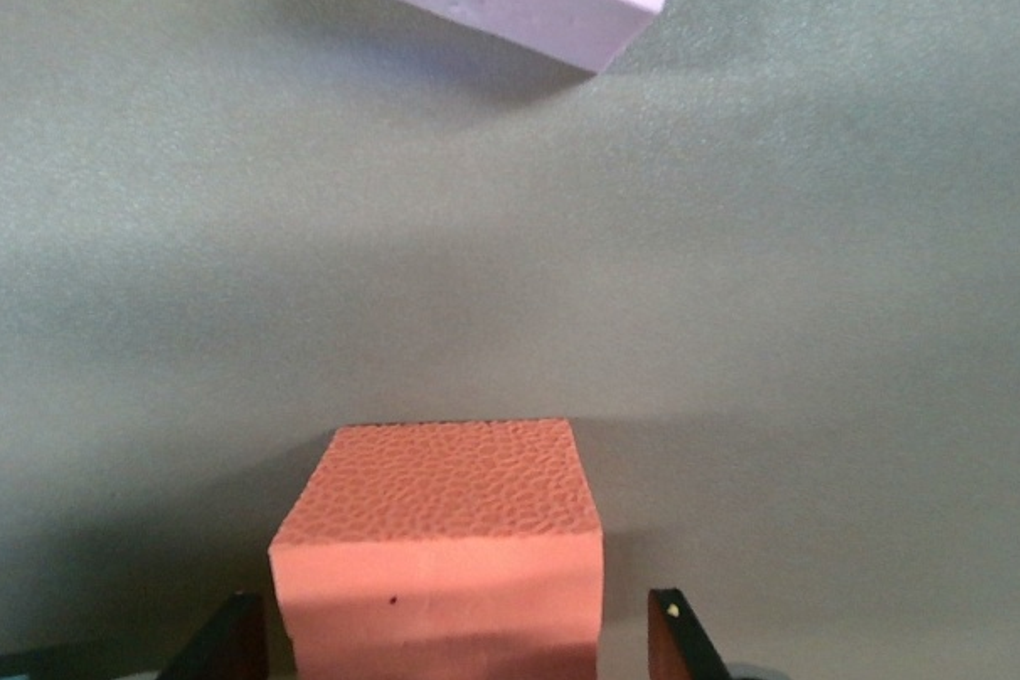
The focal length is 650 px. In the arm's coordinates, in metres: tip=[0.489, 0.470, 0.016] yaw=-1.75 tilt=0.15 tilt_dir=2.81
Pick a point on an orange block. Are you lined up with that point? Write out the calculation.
Orange block: at (440, 613)
Where the gripper would land: (459, 599)
Gap right in the picture ≈ 0.001 m
Gap up in the picture ≈ 0.028 m (measured in the arm's xy plane; from this camera angle, the point appears below the landing spot)
Picture right, in the arm's axes = (cos(yaw), sin(yaw)) = (cos(-1.75), sin(-1.75)) = (-0.178, -0.984)
Picture up, in the arm's axes = (-sin(yaw), cos(yaw)) = (0.984, -0.178)
Move = gap right × picture right + gap up × picture up = 0.001 × (-0.178, -0.984) + 0.028 × (0.984, -0.178) = (0.027, -0.006) m
Target = tip + move = (0.489, 0.470) + (0.027, -0.006) = (0.516, 0.464) m
Distance to move = √(0.027² + (-0.006)²) = 0.028 m
Lined up (within 0.02 m)? 0.028 ≥ 0.02, so no
